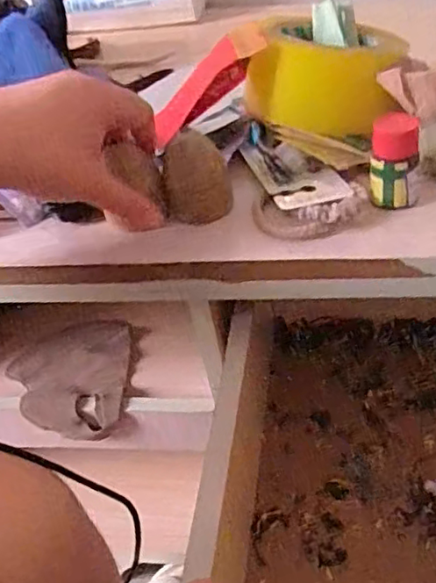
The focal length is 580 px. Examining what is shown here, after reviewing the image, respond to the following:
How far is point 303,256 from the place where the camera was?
36.1cm

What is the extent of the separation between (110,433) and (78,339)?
0.121 m

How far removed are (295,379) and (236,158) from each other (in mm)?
190

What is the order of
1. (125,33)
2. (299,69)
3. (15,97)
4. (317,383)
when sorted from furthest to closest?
(125,33), (317,383), (299,69), (15,97)

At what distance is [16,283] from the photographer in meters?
0.409

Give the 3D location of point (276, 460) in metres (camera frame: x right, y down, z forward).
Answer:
(0.046, 0.133, 0.442)

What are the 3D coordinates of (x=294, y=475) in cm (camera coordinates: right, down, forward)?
(5.8, 14.2, 43.0)

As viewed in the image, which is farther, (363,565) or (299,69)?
(299,69)

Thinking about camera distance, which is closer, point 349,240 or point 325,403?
point 349,240

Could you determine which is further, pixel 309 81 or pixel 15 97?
pixel 309 81

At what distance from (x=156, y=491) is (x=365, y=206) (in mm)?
339

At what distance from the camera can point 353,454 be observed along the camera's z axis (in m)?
0.439

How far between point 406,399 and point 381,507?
4.18 inches

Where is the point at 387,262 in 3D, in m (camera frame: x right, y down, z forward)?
(0.104, -0.017, 0.353)

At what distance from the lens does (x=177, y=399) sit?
515 millimetres

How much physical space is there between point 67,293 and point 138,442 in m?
0.195

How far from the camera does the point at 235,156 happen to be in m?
0.455

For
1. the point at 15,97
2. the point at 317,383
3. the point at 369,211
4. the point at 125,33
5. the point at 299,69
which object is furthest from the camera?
the point at 125,33

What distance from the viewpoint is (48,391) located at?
22.04 inches

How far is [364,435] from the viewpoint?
17.81 inches

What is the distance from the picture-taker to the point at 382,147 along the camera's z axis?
1.219ft

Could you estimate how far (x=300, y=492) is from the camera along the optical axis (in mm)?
419

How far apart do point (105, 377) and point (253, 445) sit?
0.178 m
